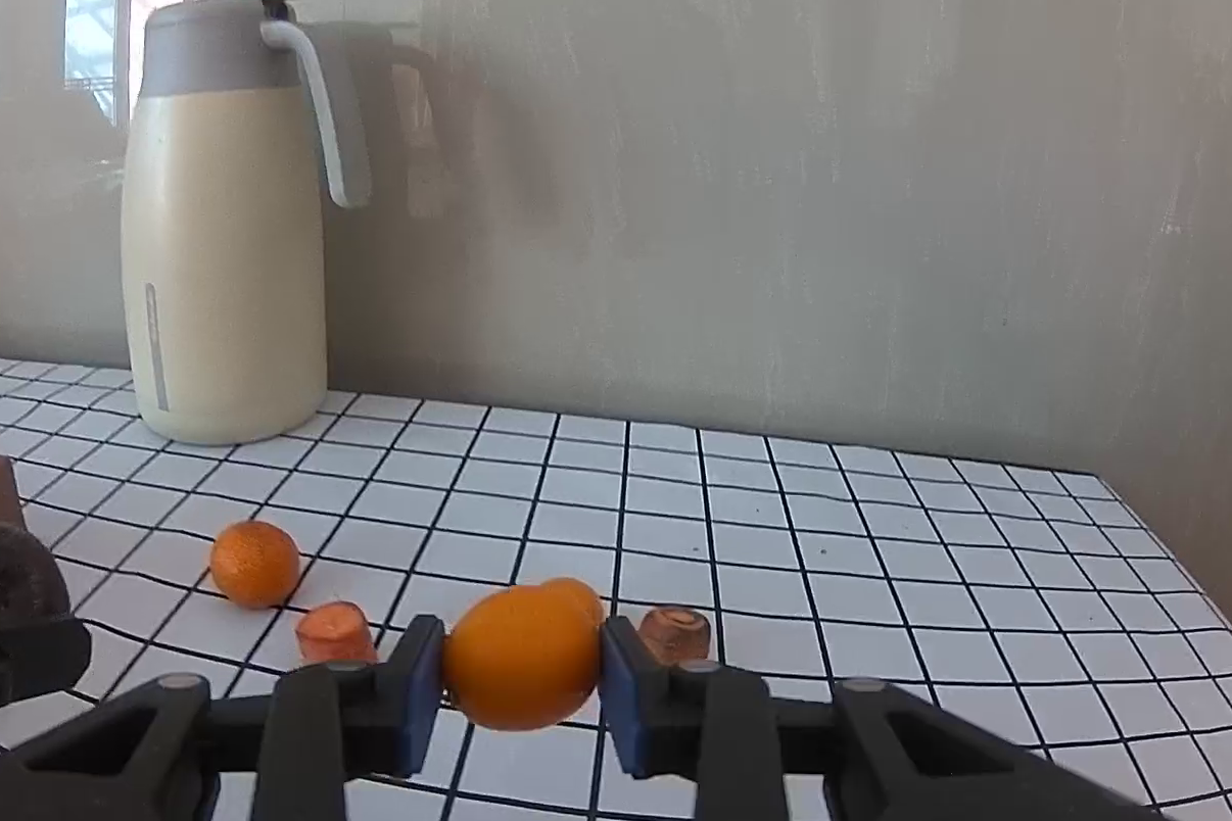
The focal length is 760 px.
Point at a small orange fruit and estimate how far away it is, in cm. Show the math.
Pixel: (253, 560)
Edge pixels: (254, 521), (254, 608)
Size in the image = 608 - 521 = 87 px
True size ~ 3.7 cm
Distance from the camera = focal length * true size / size in the image = 760 * 3.7 / 87 = 32.3 cm
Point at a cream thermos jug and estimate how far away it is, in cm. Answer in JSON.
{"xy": [247, 103], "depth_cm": 37.6}
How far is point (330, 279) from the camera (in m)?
0.535
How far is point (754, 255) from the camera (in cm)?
48.0
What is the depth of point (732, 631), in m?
0.318
